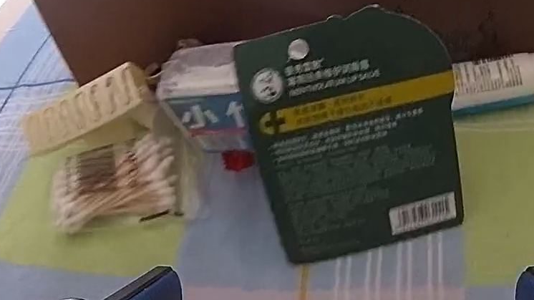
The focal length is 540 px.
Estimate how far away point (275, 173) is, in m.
0.23
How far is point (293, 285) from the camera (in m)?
0.25
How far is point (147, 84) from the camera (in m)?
0.31
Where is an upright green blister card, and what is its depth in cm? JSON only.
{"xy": [356, 131], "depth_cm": 23.3}
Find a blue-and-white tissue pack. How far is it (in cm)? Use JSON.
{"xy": [205, 95], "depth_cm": 23.9}
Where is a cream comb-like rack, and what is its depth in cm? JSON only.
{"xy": [84, 109], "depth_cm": 29.5}
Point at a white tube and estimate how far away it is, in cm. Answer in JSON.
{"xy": [510, 81], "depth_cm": 29.2}
